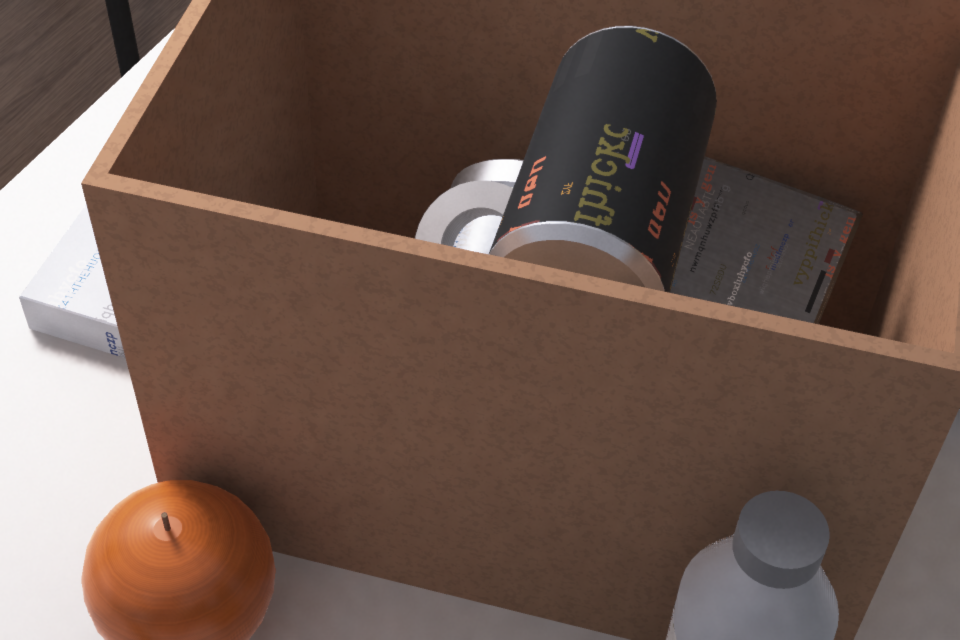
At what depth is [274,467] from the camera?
2.035 feet

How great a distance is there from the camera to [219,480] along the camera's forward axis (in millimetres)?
640

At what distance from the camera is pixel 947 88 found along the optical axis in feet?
2.062

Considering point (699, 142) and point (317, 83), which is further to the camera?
point (317, 83)

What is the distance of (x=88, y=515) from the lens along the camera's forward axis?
0.685 metres

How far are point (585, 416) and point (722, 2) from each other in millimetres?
198

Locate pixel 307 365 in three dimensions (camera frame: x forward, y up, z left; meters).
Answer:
(0.559, -0.017, 0.064)

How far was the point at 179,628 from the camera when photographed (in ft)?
1.938

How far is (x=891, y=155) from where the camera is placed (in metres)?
0.663

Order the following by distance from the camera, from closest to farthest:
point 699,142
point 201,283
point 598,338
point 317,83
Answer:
1. point 598,338
2. point 201,283
3. point 699,142
4. point 317,83

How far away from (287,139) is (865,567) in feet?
1.080

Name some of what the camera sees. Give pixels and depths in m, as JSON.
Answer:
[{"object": "box", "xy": [762, 244], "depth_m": 0.678}]

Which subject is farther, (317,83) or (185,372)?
(317,83)

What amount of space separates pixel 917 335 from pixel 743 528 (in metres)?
0.119

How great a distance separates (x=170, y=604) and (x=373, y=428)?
106mm

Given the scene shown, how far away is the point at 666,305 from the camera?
484 mm

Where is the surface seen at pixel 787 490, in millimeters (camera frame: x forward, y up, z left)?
(541, -61, -110)

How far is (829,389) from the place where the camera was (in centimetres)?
49.3
